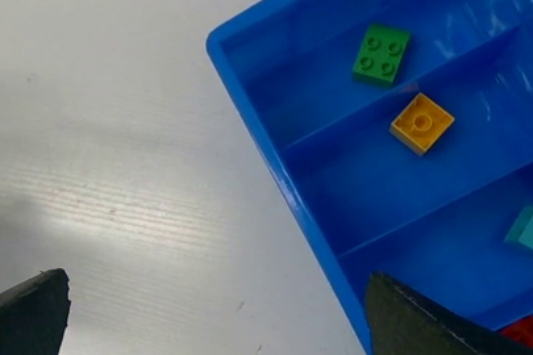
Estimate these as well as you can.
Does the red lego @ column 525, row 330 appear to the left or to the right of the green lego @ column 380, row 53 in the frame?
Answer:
Right.
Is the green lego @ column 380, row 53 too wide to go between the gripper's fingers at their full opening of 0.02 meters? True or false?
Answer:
True.
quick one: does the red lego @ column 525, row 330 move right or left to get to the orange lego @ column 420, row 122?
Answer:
Left.
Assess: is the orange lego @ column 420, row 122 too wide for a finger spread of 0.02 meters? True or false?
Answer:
True.
